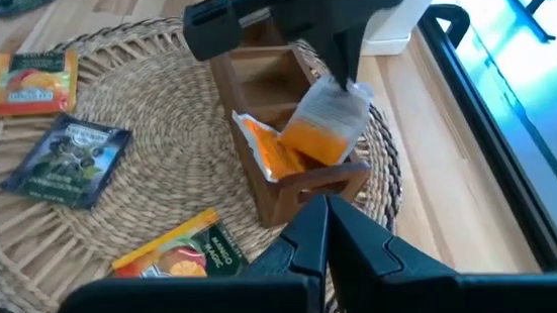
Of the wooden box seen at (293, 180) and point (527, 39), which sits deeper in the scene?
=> Point (527, 39) lies farther out.
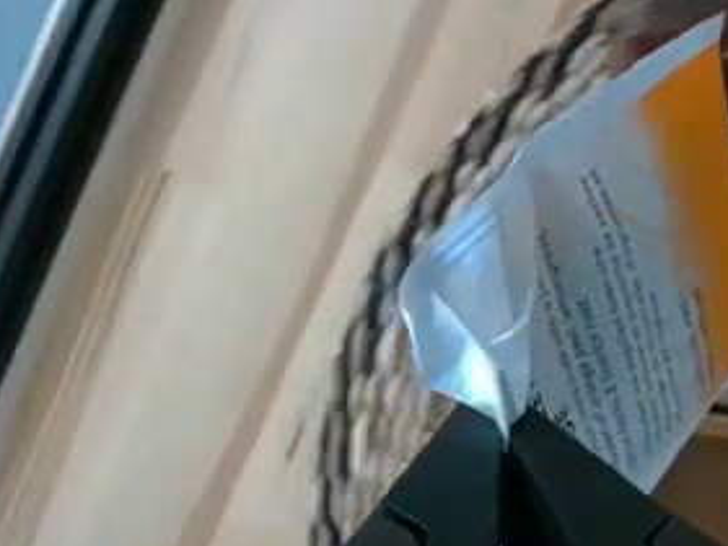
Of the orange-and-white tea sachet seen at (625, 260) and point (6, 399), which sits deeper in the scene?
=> Point (6, 399) lies farther out.
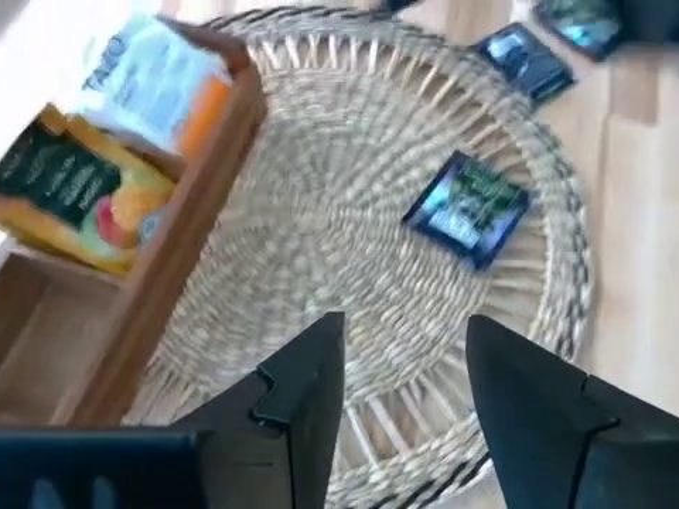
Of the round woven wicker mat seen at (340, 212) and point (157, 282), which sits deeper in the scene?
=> The round woven wicker mat seen at (340, 212) lies farther out.
